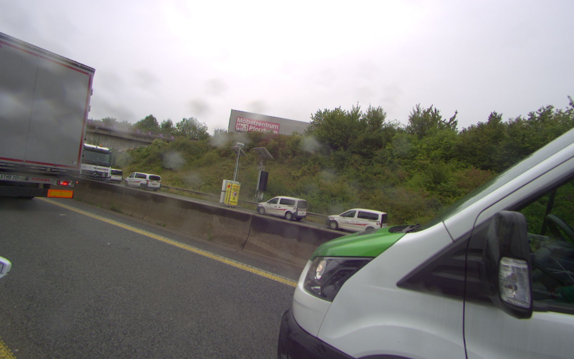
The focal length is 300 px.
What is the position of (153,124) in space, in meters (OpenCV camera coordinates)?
(-35.03, -15.83, 76.44)

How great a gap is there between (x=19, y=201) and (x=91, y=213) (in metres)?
2.41

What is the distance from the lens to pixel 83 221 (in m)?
7.47

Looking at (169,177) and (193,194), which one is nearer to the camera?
(193,194)

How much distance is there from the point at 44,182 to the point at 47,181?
0.22 ft

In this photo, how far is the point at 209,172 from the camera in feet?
146

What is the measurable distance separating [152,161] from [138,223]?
47601 millimetres

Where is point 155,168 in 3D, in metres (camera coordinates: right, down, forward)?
(-20.93, -2.87, 46.64)

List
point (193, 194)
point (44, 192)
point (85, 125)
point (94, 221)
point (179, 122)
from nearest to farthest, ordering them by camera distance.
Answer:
point (94, 221) → point (85, 125) → point (44, 192) → point (193, 194) → point (179, 122)

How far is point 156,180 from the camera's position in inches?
1367

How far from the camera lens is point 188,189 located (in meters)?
39.9

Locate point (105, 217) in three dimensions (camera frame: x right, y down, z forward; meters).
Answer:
(-5.16, 0.82, 8.31)

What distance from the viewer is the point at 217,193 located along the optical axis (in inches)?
1346

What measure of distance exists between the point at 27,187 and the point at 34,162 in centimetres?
283

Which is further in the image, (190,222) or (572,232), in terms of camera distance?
(190,222)

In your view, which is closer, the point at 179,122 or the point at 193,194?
the point at 193,194

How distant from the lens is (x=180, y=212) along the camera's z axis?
8.30m

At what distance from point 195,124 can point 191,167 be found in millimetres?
30271

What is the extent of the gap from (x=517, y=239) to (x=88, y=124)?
9.72m

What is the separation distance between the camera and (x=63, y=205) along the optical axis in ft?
30.6

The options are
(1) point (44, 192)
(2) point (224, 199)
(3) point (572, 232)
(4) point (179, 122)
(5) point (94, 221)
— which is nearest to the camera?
(3) point (572, 232)

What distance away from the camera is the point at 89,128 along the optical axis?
10.2m

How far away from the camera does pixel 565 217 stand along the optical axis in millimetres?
1162
